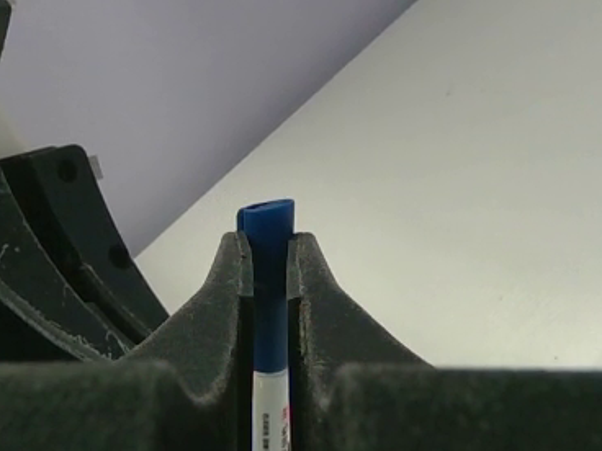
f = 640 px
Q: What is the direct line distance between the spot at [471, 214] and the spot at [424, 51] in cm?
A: About 31.4 centimetres.
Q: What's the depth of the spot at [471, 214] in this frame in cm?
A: About 49.7 centimetres.
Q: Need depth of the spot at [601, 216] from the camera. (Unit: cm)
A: About 42.5 centimetres.
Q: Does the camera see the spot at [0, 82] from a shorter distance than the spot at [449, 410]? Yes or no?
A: No.
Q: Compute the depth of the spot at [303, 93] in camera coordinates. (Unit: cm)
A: About 86.6 centimetres.
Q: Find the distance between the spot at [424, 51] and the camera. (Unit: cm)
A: About 74.3 centimetres.
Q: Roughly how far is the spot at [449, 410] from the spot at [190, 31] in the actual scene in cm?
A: About 79.1 centimetres.
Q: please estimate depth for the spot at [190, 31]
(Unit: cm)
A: About 77.2 centimetres.
